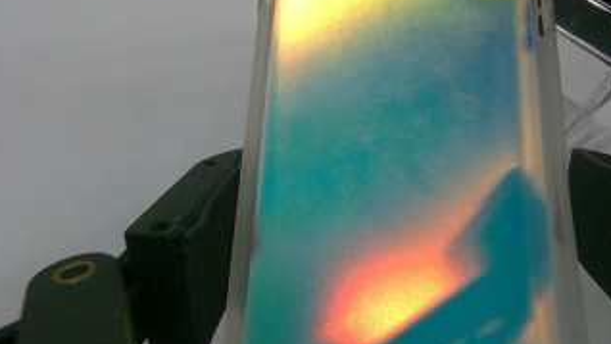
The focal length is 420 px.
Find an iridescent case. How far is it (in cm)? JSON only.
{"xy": [402, 281], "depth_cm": 7.7}
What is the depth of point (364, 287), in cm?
7.6
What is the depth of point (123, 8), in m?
0.265
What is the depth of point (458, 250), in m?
0.079
